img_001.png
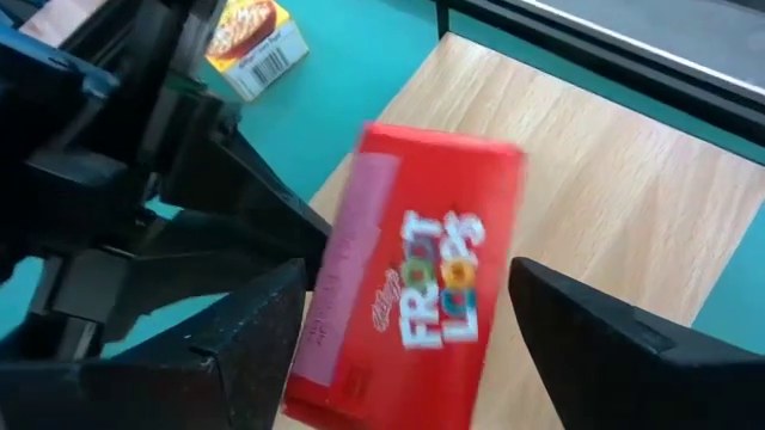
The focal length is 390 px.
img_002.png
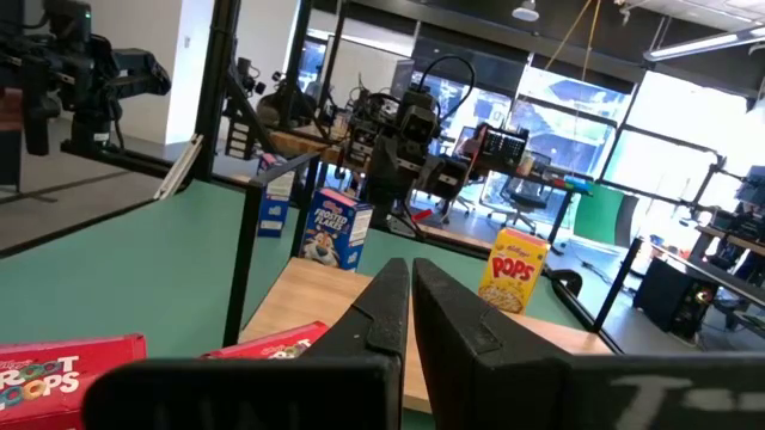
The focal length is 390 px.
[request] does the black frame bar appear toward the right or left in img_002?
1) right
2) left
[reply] 2
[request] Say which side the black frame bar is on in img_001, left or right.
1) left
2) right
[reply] 2
